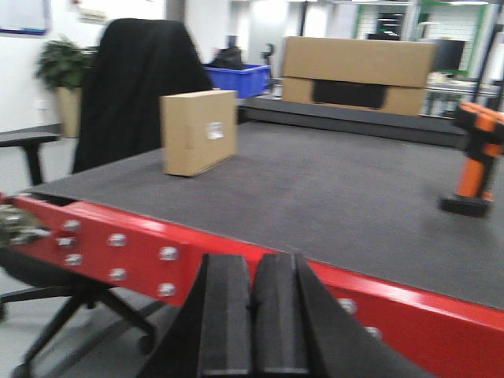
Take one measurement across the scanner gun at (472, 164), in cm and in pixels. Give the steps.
Real size ≈ 17.1 cm
Opposite edges: (464, 215), (483, 107)
Apparent size = sqrt((483 - 464)^2 + (215 - 107)^2) = 110 px
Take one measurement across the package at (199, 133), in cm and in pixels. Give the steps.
Real size ≈ 15.4 cm
Opposite edges: (199, 92), (199, 173)
Apparent size = 173 - 92 = 81 px
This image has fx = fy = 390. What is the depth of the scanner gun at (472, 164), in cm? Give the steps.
Distance = focal length * real size / apparent size = 390 * 17.1 / 110 = 60.6 cm
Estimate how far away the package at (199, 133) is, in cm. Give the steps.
Distance = focal length * real size / apparent size = 390 * 15.4 / 81 = 74.1 cm
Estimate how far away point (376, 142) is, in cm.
111.4
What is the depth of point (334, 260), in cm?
45.1
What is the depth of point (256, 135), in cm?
108.1
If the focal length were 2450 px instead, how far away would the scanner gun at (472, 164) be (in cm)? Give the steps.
Distance = focal length * real size / apparent size = 2450 * 17.1 / 110 = 380.9 cm
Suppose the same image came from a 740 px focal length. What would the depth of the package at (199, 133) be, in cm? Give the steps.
Distance = focal length * real size / apparent size = 740 * 15.4 / 81 = 140.7 cm
